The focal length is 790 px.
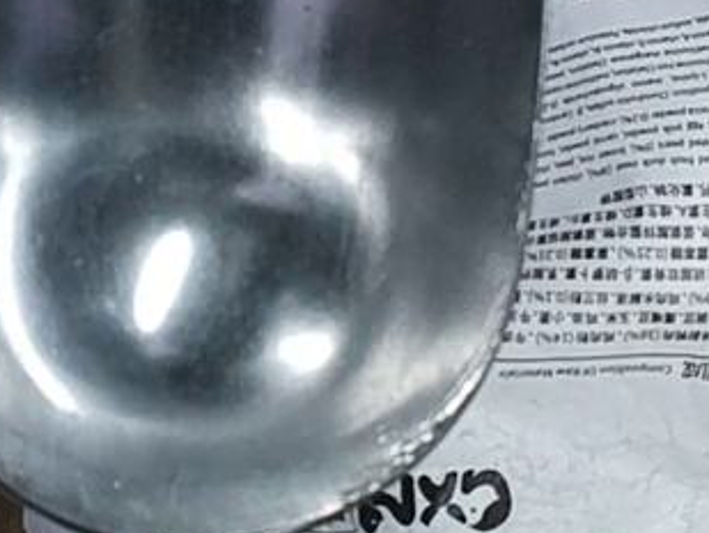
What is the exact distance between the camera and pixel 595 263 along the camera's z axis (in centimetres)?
17.8

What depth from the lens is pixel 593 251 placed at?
179 millimetres

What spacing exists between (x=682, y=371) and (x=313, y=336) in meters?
0.131

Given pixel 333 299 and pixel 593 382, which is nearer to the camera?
pixel 333 299

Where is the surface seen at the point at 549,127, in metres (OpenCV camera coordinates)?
(0.051, -0.035, 0.198)

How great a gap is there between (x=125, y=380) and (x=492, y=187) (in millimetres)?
44

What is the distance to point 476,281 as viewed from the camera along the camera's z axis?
0.085 metres

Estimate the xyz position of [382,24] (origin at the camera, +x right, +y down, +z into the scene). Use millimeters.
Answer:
(3, -26, 84)

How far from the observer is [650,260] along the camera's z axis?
0.174m

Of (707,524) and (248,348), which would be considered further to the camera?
(707,524)

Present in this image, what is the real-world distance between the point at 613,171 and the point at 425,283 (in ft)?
0.375

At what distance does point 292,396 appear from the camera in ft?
0.260

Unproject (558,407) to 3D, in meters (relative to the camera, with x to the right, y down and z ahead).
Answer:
(0.051, 0.035, 0.189)

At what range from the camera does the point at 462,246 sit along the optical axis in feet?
0.281

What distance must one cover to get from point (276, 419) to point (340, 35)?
4.1 centimetres

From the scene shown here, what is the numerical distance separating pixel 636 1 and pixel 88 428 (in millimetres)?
173

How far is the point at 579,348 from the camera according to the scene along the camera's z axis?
0.595ft

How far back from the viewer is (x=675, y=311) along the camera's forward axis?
17.4 cm

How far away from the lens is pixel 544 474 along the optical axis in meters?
0.189

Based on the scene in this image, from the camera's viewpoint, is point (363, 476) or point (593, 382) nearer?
point (363, 476)
